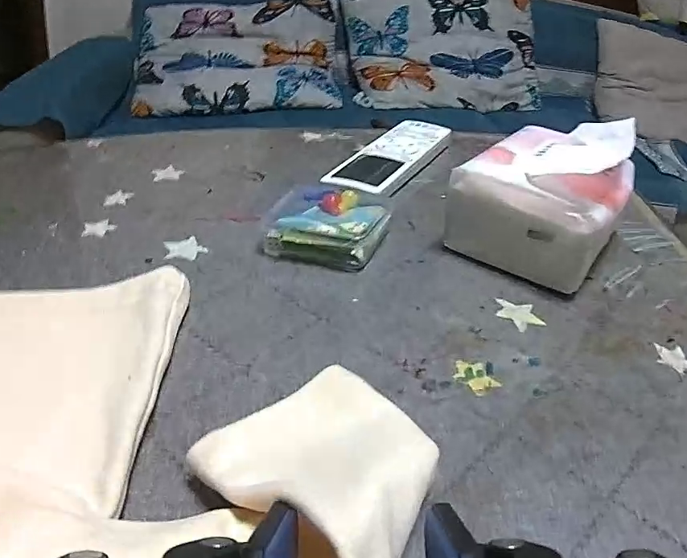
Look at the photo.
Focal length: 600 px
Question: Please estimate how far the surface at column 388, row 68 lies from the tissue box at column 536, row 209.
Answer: About 1588 mm apart.

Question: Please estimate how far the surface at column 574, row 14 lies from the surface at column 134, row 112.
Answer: About 1491 mm apart.

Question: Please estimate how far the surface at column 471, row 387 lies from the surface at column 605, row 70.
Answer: About 2004 mm apart.

